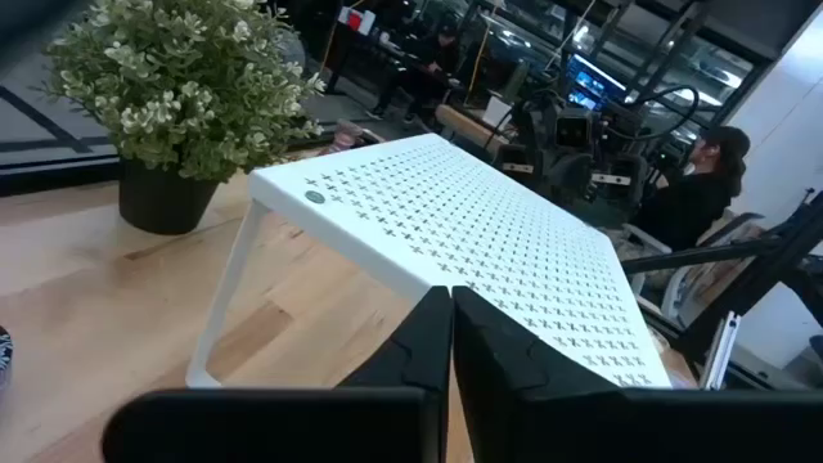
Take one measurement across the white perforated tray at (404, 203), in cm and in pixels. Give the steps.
Physical span ≈ 20.5 cm
Edge pixels: (321, 158), (655, 351)
Apparent span = √((655 − 321)² + (351 − 158)²) = 386 px
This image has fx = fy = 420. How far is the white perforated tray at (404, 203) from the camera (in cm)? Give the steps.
Depth = focal length × physical span ÷ apparent span = 420 × 20.5 ÷ 386 = 22.3 cm
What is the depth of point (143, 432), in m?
0.036
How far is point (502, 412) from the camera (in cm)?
6.5
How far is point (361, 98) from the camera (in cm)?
340.0
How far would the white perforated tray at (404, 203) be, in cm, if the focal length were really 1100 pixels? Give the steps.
Depth = focal length × physical span ÷ apparent span = 1100 × 20.5 ÷ 386 = 58.4 cm
